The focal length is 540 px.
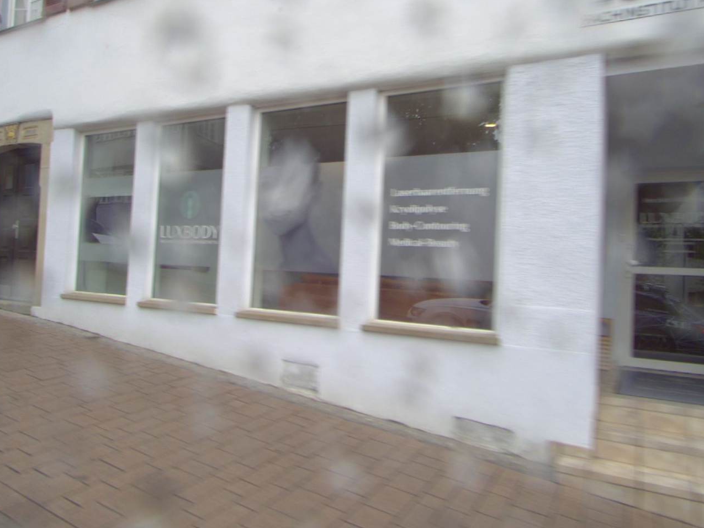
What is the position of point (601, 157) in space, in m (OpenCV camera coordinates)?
(1.80, -0.75, 4.04)

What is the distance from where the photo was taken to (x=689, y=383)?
520 centimetres

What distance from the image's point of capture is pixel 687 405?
418cm

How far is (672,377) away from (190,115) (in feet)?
18.4

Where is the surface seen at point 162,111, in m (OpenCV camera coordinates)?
(-2.13, -1.64, 5.98)

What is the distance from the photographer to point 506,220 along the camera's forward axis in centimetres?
438

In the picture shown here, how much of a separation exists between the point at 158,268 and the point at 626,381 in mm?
4990

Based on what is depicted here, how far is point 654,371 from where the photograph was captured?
5834 mm

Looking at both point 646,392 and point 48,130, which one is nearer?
point 646,392

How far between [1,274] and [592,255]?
7803 millimetres

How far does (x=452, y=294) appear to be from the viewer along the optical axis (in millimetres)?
5201

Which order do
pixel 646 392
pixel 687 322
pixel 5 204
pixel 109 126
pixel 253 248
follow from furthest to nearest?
pixel 687 322 → pixel 5 204 → pixel 109 126 → pixel 253 248 → pixel 646 392

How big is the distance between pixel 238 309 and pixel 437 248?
2.10 meters

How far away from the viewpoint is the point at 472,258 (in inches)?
178

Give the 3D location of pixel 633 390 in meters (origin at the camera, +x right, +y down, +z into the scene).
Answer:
(2.31, 1.00, 4.64)

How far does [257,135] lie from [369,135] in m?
1.35

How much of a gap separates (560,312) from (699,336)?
7.09 meters

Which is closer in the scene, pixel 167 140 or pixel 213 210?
pixel 213 210

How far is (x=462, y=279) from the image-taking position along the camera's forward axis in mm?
4573

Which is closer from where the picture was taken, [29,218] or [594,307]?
[594,307]

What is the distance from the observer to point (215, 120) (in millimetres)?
5870

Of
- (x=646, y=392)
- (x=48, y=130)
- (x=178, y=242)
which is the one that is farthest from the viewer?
(x=48, y=130)

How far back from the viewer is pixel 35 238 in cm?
748
